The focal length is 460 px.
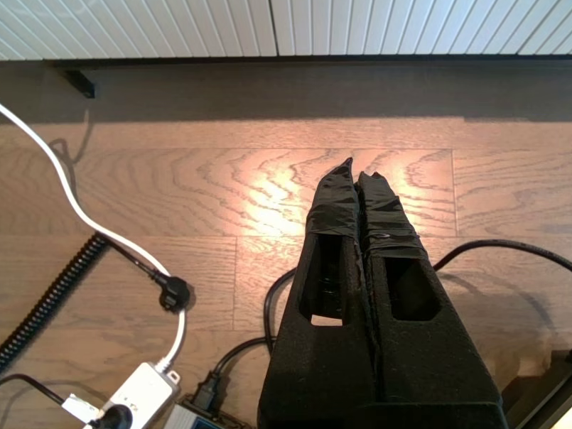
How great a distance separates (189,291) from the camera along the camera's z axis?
61.4cm

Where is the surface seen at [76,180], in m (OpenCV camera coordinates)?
(-0.298, -0.049, 0.678)

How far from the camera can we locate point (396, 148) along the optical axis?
26.47 inches

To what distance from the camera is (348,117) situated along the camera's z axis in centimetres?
68.5

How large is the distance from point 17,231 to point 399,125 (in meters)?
0.565

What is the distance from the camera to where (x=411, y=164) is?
2.188 feet

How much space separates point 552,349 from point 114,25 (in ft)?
2.226

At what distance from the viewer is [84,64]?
2.263ft

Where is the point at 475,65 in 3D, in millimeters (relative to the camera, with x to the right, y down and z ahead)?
(290, -227, 692)

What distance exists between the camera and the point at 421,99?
2.247ft

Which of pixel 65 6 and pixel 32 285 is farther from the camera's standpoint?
pixel 32 285

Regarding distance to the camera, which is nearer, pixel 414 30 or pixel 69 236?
pixel 414 30

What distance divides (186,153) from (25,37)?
0.238 m

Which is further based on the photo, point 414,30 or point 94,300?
point 94,300

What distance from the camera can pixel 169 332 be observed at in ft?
2.058

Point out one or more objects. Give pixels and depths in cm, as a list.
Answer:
- power strip (130, 400): 57.1 cm

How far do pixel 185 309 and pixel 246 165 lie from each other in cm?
21.6

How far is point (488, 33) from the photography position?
519 millimetres
